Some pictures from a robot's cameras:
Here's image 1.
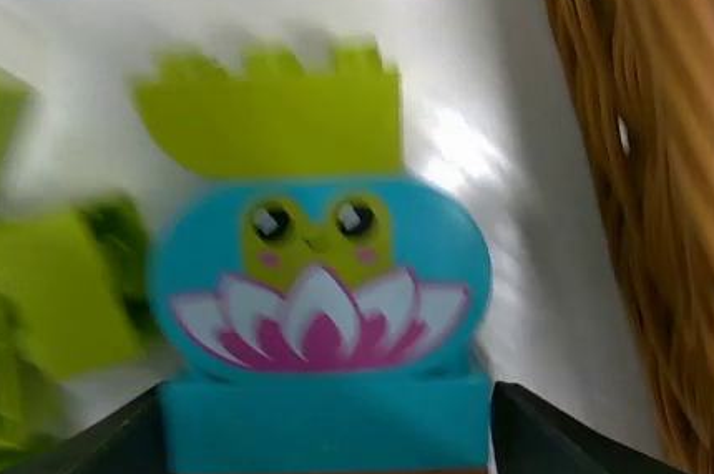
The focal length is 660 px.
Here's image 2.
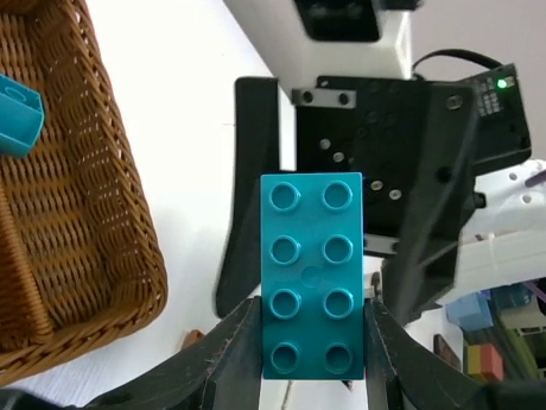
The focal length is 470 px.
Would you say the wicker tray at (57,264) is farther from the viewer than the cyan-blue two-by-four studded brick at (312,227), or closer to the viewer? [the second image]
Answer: farther
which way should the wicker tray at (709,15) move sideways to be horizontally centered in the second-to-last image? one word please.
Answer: left
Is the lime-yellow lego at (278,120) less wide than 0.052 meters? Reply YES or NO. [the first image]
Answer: YES
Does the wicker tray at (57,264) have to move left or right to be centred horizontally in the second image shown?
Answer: right
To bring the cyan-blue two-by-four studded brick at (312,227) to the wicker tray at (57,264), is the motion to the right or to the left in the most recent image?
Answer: left
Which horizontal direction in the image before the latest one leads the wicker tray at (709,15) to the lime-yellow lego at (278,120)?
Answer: left
